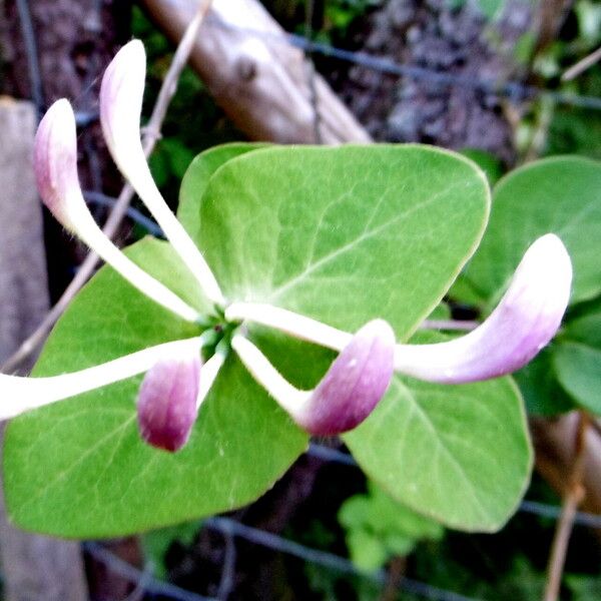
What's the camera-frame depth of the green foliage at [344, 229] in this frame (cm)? 15.3 centimetres.
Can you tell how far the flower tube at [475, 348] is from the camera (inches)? 5.2 inches.
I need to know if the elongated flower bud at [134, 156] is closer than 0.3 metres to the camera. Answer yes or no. Yes.
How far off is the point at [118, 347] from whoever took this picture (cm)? 16.5 centimetres.
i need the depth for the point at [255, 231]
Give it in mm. 158 millimetres.
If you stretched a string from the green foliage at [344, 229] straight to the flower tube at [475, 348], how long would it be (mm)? 29 millimetres.
